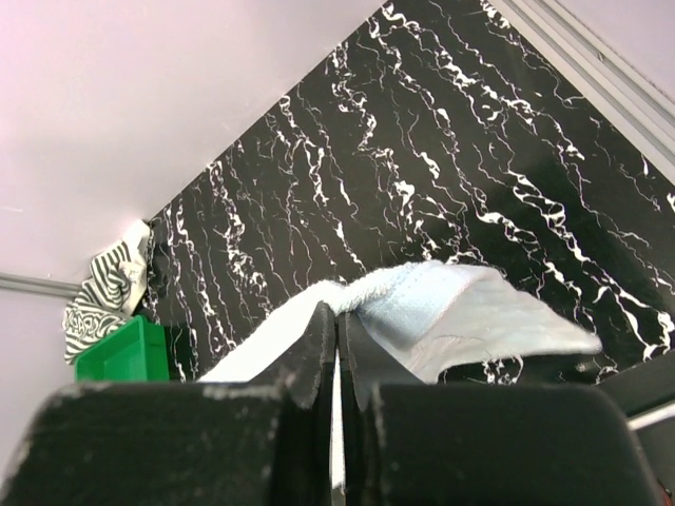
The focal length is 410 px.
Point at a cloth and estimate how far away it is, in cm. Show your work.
Position in the image: (107, 300)
Endpoints: (68, 363), (148, 226)
Size in pixels = sqrt((148 - 68)^2 + (363 - 226)^2) = 159 px
Physical size: about 35.5 cm
Distance = focal length * physical size / size in pixels = 410 * 35.5 / 159 = 91.5 cm
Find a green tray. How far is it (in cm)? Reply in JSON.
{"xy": [132, 353], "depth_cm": 90.0}
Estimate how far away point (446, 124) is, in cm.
61.9
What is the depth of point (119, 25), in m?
0.62
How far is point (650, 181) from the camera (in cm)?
46.3
